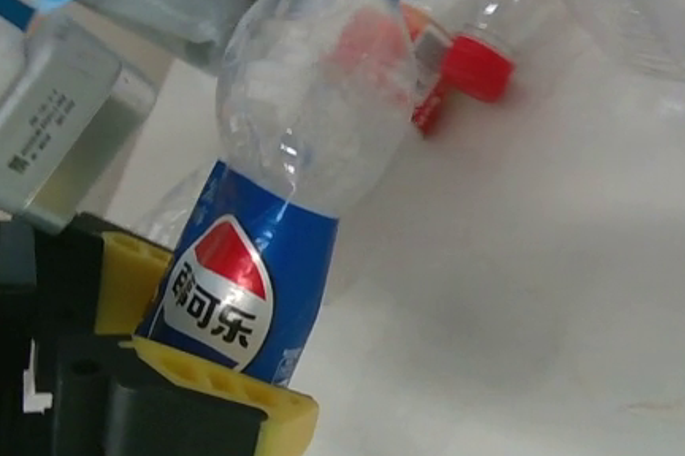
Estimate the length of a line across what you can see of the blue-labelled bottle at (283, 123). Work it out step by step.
True span ≈ 5.5 cm
Endpoints: (217, 103), (391, 156)
Span in pixels = sqrt((391 - 217)^2 + (156 - 103)^2) = 182 px
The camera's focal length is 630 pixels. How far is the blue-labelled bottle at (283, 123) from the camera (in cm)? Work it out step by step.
Distance = focal length * true span / span in pixels = 630 * 5.5 / 182 = 19.0 cm
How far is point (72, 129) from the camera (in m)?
0.14
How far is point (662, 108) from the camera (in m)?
0.24
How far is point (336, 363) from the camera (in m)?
0.31
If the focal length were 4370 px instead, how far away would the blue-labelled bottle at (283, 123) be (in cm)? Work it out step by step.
Distance = focal length * true span / span in pixels = 4370 * 5.5 / 182 = 132.1 cm
